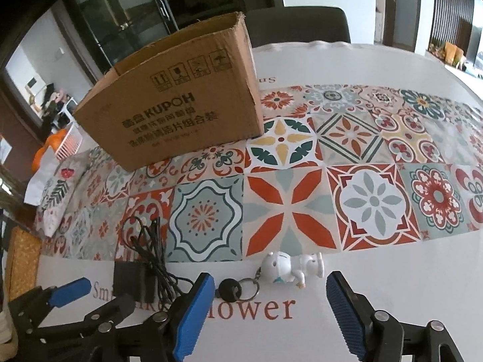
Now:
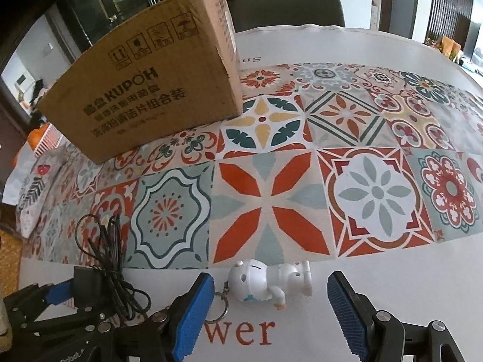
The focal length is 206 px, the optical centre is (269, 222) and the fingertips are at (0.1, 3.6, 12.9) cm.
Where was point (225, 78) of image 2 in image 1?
[252, 105]
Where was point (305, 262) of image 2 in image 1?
[319, 253]
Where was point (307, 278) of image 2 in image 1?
[320, 264]
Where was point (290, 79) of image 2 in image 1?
[303, 102]
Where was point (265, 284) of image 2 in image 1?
[290, 269]
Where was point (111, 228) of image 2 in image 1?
[153, 228]
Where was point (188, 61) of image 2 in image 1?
[222, 90]
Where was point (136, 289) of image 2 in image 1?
[180, 277]
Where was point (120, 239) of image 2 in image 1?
[161, 238]
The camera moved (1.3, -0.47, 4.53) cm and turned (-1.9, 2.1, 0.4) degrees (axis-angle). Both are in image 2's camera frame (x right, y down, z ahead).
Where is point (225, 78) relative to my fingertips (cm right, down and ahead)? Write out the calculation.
Same point in image 1: (252, 105)
Lens distortion: too large to triangulate
Depth: about 15.4 cm
Right of the camera: about -4.1 cm
Down from the camera: about -13.4 cm
Offset = (right, down, depth) - fingertips = (-4.1, -13.4, 15.4) - (0.1, 3.6, 12.9) = (-4.2, -17.0, 2.5) cm
Between the fingers? no
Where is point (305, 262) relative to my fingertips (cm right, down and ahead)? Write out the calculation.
Same point in image 1: (319, 253)
Lens distortion: small
Corrected for the turn = (319, 253) rotated by (1.9, -2.1, -0.4) degrees = (311, 246)
Shift in y = 246 - 262 = -16 px
Pixels from centre = 246 - 222 = 24 px
Depth = (focal length * move down - pixels from centre * move ahead) / shift = (206 * (-0.47) - 24 * 4.53) / (-16) = (-96.82 - 108.72) / (-16) = -205.54 / (-16) = 12.8 cm
Right of the camera = (x - centre x) * depth / focal length = (305 - 269) * 12.8 / 206 = 2.2 cm
Down from the camera = (y - centre y) * depth / focal length = (262 - 222) * 12.8 / 206 = 2.5 cm
Offset = (right, down, depth) - fingertips = (2.2, 2.5, 12.8) - (0.1, 3.6, 12.9) = (2.1, -1.1, -0.1) cm
Between the fingers? maybe
